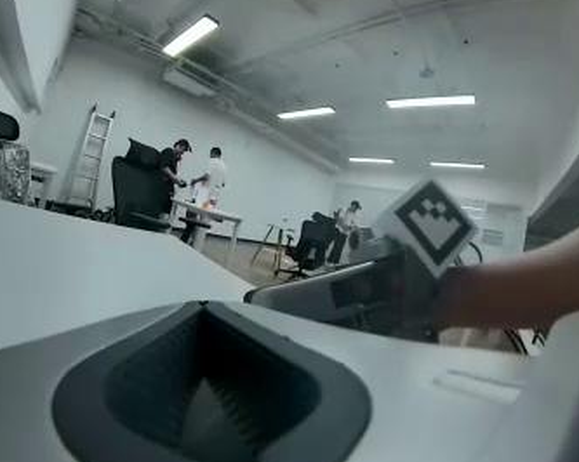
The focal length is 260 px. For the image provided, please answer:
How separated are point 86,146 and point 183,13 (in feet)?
8.802

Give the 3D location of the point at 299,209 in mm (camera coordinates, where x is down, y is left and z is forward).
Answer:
(-600, -301, 7522)

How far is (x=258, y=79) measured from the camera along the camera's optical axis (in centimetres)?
439.4

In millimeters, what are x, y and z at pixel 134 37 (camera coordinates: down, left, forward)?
(-3000, 2239, 2824)

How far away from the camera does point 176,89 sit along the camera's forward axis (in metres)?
4.162

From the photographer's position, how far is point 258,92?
16.337 ft

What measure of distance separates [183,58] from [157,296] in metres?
4.468

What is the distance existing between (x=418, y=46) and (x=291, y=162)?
14.621ft

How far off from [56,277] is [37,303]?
0.280 feet

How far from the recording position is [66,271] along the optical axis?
1.010ft

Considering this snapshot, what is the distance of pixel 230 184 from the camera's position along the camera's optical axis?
565.7cm

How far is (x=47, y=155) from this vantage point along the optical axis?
2800 millimetres

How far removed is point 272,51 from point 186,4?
4.940ft

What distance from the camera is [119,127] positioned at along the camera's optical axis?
11.696ft

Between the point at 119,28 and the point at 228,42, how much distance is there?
1.751m

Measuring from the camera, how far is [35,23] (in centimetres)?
72.0

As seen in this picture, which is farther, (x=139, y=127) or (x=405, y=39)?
(x=139, y=127)

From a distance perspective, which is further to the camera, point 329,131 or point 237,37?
point 329,131

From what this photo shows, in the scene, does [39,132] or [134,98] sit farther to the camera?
[134,98]

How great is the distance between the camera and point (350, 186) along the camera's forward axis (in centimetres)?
688.4

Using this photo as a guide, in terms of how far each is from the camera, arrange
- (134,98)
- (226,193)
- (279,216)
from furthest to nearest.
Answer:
1. (279,216)
2. (226,193)
3. (134,98)

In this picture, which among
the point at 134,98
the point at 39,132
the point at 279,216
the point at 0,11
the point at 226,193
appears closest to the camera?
the point at 0,11

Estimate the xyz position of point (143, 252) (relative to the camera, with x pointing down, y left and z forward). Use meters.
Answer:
(0.064, 0.341, 0.563)
